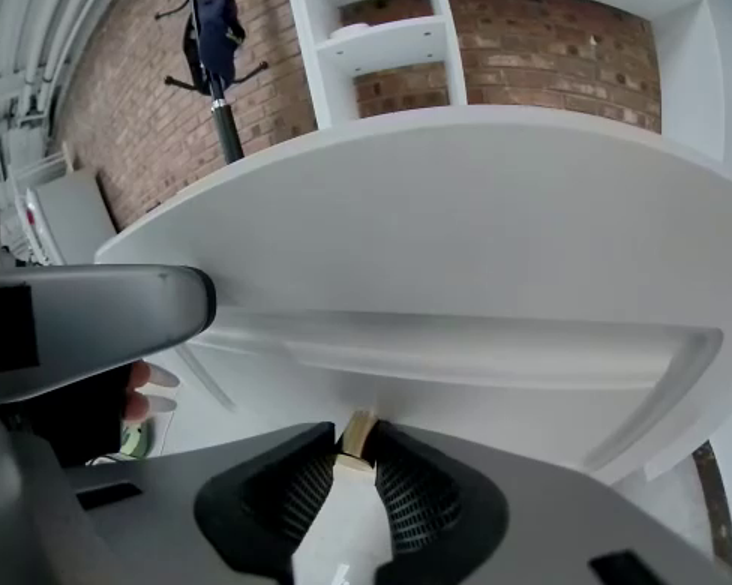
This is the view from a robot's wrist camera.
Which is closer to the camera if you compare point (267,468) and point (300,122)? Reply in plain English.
Comparing point (267,468) and point (300,122), the smaller distance from the camera belongs to point (267,468).

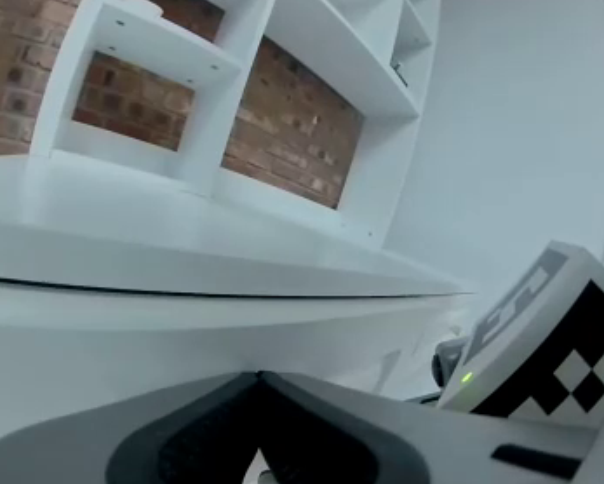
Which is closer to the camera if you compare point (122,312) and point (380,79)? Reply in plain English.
Comparing point (122,312) and point (380,79), the smaller distance from the camera belongs to point (122,312).

